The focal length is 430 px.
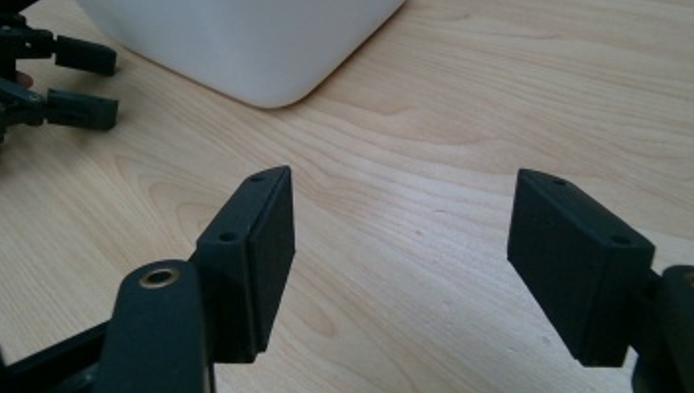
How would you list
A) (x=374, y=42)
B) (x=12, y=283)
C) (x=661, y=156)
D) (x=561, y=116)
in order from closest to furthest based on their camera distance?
1. (x=661, y=156)
2. (x=561, y=116)
3. (x=12, y=283)
4. (x=374, y=42)

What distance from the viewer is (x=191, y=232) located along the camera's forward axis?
240mm

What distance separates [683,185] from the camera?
189 millimetres

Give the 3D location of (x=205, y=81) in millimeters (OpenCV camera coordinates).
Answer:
(-97, -79, 296)

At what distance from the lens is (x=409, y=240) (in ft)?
0.675

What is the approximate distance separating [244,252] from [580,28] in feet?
0.916

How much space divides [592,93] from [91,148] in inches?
12.84

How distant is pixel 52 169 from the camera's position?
301mm

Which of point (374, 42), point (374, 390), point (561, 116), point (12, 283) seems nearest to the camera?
point (374, 390)

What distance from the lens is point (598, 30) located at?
0.847 feet

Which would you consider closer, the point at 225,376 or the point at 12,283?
the point at 225,376

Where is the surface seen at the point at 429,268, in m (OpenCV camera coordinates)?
(0.038, 0.033, 0.195)

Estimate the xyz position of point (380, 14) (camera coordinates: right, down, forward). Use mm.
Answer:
(23, -125, 288)

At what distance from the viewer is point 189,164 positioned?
272 mm

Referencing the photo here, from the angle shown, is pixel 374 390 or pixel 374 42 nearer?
pixel 374 390

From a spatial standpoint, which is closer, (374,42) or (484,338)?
(484,338)

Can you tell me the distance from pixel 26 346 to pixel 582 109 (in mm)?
315

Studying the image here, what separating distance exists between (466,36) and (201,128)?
0.190 meters

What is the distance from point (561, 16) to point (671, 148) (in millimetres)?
122

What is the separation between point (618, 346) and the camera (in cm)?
7.3

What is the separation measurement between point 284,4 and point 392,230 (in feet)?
0.426

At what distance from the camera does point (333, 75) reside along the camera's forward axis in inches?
11.40

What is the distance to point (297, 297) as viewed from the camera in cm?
20.2
